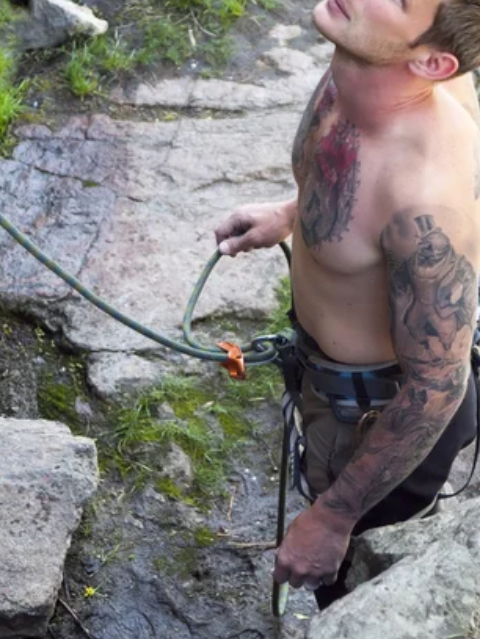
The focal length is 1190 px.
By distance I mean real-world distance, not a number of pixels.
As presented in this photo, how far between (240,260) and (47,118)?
1124mm

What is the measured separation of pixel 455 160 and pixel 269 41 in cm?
319

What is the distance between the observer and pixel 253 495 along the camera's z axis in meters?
3.87

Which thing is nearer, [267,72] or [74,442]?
[74,442]

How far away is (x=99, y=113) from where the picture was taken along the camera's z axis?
5025mm

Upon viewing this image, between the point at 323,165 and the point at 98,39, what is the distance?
2899mm

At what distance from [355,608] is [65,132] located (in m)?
3.02

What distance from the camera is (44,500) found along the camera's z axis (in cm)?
336

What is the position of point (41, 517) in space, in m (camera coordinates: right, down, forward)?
(-0.55, 0.55, 3.33)

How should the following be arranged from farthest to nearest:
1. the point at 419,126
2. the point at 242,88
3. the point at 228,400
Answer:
the point at 242,88 > the point at 228,400 > the point at 419,126

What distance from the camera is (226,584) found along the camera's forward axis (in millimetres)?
3600

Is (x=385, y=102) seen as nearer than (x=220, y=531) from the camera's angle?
Yes

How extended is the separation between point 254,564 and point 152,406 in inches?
26.4

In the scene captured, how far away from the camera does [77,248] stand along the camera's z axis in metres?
4.48

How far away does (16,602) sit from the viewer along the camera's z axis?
10.5 ft

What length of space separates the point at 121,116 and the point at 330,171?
8.48 ft

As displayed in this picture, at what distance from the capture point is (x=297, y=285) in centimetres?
284

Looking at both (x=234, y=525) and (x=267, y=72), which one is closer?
(x=234, y=525)

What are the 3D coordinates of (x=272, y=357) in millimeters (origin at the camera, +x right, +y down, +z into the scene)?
(81, 97, 2993)

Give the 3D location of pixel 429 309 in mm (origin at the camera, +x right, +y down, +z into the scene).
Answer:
(379, -20, 2378)

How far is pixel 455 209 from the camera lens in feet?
7.82

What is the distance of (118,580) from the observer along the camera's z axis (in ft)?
11.6

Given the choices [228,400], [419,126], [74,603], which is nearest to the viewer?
[419,126]
